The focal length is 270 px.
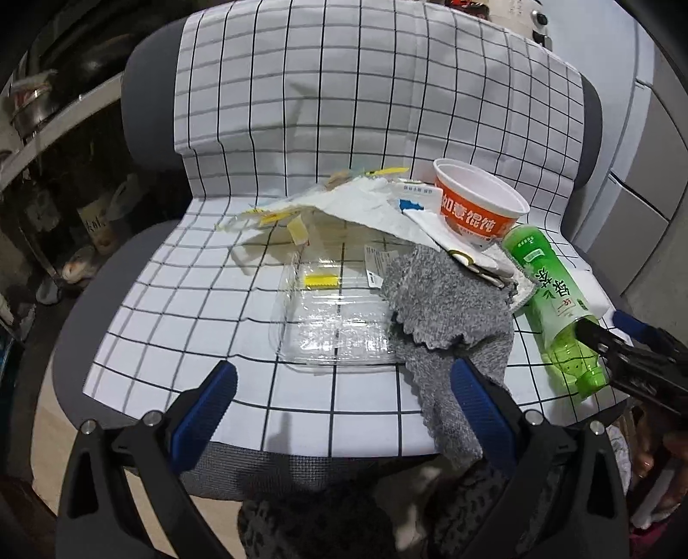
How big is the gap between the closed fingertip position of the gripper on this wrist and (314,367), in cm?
7.4

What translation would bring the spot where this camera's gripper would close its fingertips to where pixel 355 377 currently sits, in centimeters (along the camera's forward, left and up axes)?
(5.9, -0.9, -3.0)

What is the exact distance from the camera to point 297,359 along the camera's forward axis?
0.201 m

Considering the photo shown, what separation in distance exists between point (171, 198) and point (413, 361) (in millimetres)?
449

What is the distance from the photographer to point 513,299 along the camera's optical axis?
0.750 ft

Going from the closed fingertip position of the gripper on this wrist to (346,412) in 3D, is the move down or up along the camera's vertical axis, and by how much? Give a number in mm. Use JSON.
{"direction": "down", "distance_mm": 51}

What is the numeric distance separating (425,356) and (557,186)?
1.424 feet

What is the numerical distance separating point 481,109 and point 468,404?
39.5cm

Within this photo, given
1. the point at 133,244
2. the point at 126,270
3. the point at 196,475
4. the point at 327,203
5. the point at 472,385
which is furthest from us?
the point at 133,244

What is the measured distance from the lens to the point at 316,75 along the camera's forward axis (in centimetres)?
25.1

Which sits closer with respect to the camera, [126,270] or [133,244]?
[126,270]

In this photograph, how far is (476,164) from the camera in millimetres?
343

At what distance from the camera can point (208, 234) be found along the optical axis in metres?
0.331

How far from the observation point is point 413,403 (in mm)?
173

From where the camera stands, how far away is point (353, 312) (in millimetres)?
230

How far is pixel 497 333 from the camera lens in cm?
17.6

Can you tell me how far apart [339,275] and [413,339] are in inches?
4.45

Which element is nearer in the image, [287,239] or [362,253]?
[362,253]

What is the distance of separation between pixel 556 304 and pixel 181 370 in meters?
0.346

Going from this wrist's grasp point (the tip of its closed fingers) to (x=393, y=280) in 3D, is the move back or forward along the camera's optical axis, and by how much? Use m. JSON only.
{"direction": "forward", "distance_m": 0.041}

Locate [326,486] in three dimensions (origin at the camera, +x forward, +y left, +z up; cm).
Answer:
(14.8, 1.2, -13.8)

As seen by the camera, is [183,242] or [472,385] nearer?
[472,385]

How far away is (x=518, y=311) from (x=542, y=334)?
0.042 metres

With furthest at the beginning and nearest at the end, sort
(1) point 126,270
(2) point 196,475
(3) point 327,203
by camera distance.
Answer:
(1) point 126,270
(3) point 327,203
(2) point 196,475

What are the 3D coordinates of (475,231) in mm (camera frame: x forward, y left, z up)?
(290, -161, 71)

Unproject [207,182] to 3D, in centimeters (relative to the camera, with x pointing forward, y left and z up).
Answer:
(35.5, 21.4, 17.0)

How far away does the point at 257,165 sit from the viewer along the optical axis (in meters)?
0.341
